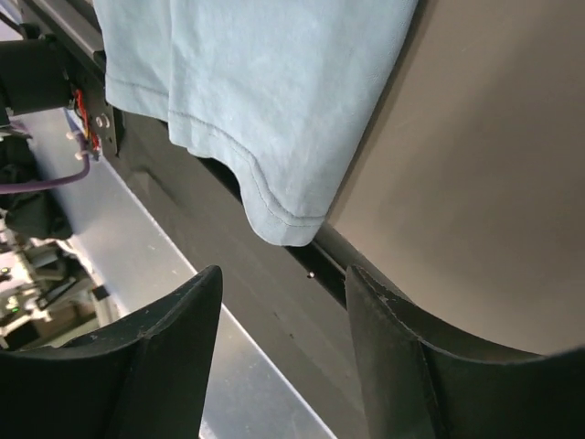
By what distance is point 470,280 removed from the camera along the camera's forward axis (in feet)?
0.472

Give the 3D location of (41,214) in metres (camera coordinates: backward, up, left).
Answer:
(-0.658, 0.015, 0.466)

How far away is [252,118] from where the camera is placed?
18.8 centimetres

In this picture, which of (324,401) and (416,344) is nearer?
(416,344)

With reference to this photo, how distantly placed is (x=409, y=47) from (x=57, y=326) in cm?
381.4

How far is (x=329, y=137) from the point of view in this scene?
152mm

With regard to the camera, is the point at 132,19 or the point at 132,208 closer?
the point at 132,19

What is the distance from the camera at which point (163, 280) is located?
406mm

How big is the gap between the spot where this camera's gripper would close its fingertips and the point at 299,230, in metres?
0.035

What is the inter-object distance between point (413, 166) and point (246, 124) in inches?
3.71

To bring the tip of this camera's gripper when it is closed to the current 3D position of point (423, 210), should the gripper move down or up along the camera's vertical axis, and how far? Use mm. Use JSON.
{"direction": "up", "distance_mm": 25}

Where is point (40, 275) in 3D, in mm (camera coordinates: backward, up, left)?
(-2700, -405, 1920)

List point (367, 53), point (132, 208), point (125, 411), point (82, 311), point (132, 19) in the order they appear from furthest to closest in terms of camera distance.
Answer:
point (82, 311) > point (132, 208) > point (132, 19) > point (367, 53) > point (125, 411)

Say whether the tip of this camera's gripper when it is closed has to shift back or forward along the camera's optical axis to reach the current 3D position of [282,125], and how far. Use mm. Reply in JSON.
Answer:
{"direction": "forward", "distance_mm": 26}

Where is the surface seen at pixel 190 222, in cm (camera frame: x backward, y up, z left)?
(-29.8, 0.0, 8.5)

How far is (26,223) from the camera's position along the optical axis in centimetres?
66.1

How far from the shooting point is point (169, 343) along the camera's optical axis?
0.271 ft

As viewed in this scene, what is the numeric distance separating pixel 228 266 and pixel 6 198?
2.005 ft

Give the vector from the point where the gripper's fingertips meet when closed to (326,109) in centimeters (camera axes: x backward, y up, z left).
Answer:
(0.0, 6.7, -1.8)

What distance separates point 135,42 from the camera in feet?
0.769

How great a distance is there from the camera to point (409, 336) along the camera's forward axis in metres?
0.078

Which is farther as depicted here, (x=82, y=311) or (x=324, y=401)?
(x=82, y=311)

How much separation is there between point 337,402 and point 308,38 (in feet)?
0.739

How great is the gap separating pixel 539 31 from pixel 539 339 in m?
0.106

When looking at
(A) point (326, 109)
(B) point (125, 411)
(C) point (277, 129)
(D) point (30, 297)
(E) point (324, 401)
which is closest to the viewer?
(B) point (125, 411)

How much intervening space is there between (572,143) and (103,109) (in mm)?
345

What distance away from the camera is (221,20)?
0.566 ft
